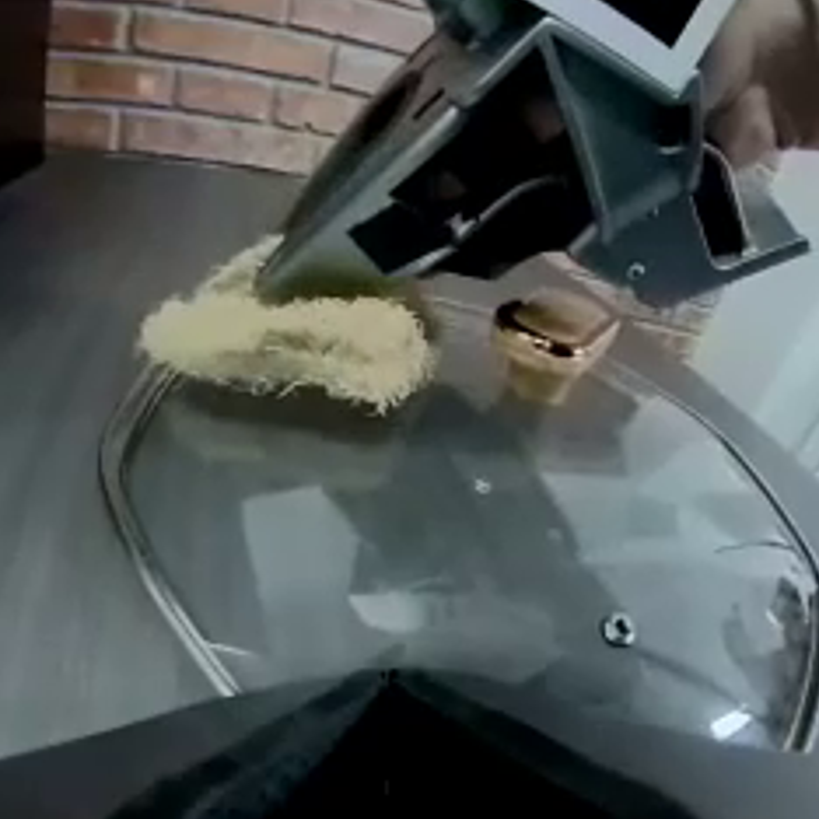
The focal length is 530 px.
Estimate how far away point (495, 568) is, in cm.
17.4
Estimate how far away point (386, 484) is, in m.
0.199
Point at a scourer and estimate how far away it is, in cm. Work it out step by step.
Pixel: (285, 344)
Opposite edges: (169, 300), (428, 343)
Apparent size = √((428 - 169)² + (343 - 300)²) = 263 px
Actual size ≈ 8.8 cm
Distance = focal length × actual size / apparent size = 530 × 8.8 / 263 = 17.7 cm
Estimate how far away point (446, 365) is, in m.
0.293
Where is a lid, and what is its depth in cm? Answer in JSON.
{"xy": [463, 568], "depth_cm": 17.1}
